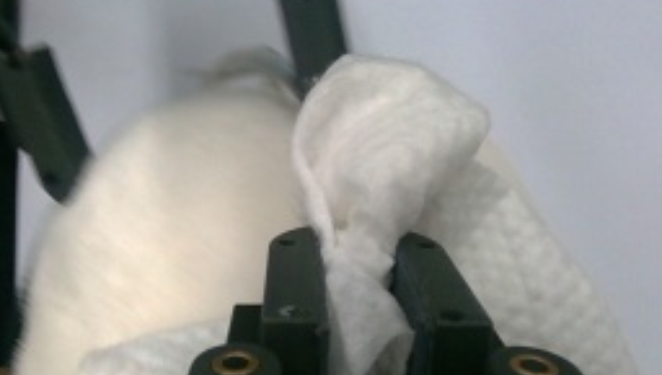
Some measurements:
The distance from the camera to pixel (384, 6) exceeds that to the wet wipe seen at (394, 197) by 9 inches.
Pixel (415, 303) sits 3 inches from the camera.
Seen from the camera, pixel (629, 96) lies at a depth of 12 inches.
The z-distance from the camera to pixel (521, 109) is 11 inches.
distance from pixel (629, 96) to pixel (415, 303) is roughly 11 inches
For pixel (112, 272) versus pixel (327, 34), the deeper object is pixel (327, 34).
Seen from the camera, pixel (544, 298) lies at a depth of 4 inches.
